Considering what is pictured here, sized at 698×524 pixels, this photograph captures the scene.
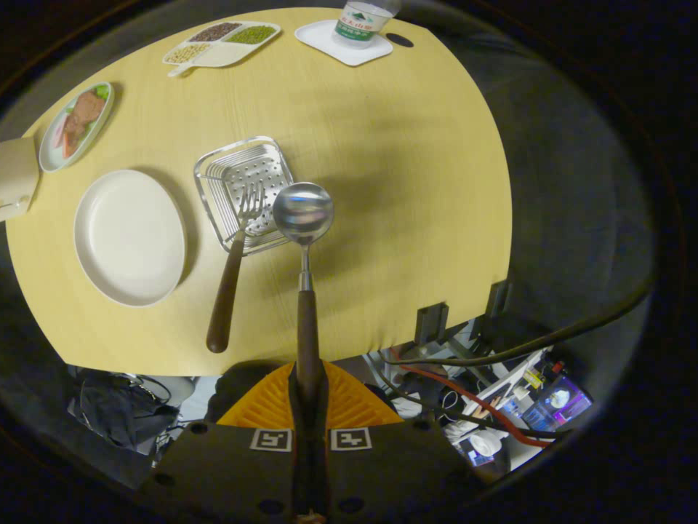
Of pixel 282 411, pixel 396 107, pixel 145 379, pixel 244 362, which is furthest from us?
pixel 145 379

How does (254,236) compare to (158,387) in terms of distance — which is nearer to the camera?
(254,236)

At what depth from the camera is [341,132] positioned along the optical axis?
27.1 cm

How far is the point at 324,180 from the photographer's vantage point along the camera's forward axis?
0.284 meters

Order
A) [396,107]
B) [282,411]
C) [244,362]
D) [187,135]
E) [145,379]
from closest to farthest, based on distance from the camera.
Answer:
[282,411] < [187,135] < [396,107] < [244,362] < [145,379]

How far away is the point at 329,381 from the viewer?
0.109m

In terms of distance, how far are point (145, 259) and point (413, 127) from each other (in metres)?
0.443

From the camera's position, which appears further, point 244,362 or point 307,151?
point 244,362

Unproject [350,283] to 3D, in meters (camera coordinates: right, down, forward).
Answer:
(0.002, 0.034, 0.332)

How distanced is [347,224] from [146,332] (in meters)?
0.378

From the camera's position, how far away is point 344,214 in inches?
11.92

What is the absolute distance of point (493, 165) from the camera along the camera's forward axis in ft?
1.148

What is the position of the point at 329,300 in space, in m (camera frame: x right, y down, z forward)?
(-0.026, 0.062, 0.332)

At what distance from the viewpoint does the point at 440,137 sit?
0.310m

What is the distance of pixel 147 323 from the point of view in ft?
0.872

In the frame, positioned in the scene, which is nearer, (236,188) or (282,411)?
(282,411)

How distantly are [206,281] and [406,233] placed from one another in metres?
0.287

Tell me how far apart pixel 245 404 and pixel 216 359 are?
0.308 meters

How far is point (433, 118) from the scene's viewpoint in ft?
0.979

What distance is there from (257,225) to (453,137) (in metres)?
0.347

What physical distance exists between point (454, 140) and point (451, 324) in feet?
1.233

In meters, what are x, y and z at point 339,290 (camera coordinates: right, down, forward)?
(-0.013, 0.045, 0.330)

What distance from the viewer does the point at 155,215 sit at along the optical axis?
0.739 ft
